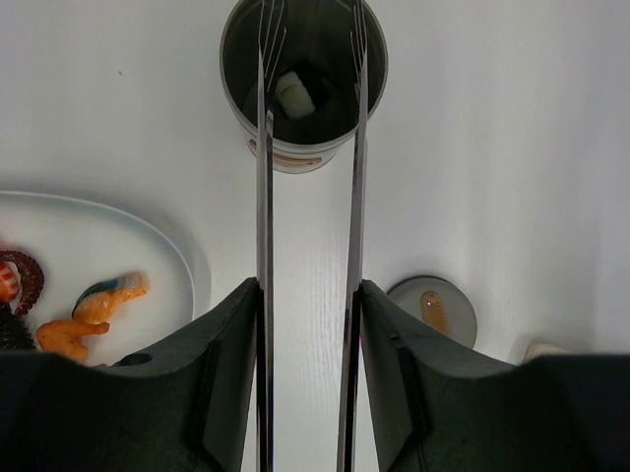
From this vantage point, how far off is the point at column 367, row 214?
0.395m

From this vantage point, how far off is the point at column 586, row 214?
0.418m

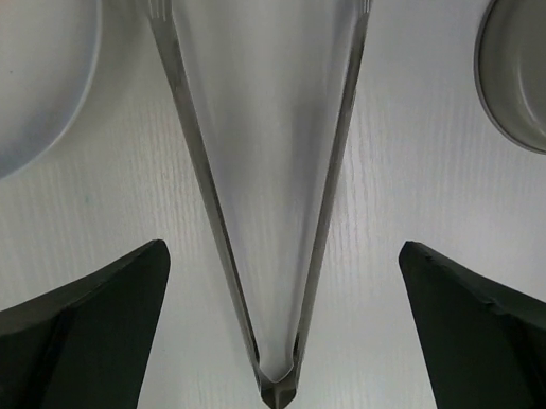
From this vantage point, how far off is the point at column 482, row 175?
0.227m

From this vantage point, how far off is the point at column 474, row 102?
0.216m

